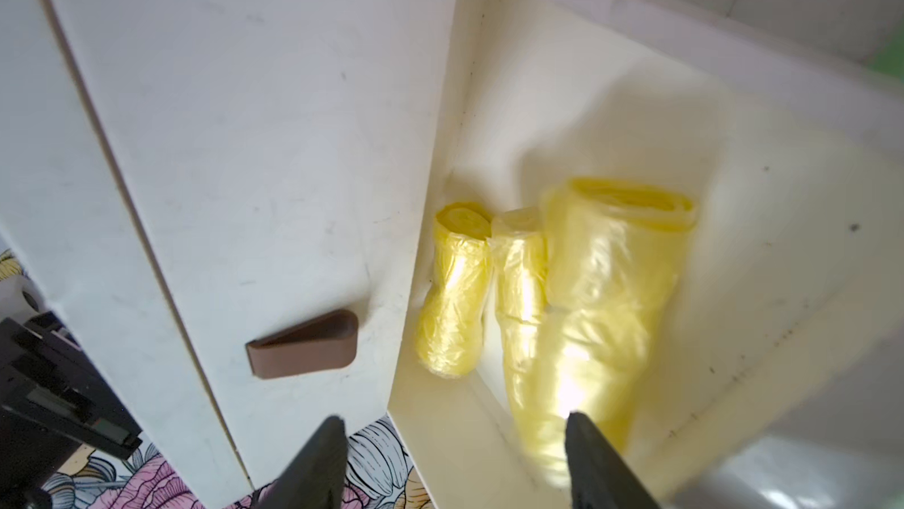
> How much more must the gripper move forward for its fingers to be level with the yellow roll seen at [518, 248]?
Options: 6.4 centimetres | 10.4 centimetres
6.4 centimetres
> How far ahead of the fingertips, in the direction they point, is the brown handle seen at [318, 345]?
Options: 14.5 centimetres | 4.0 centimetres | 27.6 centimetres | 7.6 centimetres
4.0 centimetres
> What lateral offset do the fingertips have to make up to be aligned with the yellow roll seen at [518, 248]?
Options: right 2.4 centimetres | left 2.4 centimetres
right 2.4 centimetres
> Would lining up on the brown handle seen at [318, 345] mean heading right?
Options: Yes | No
No
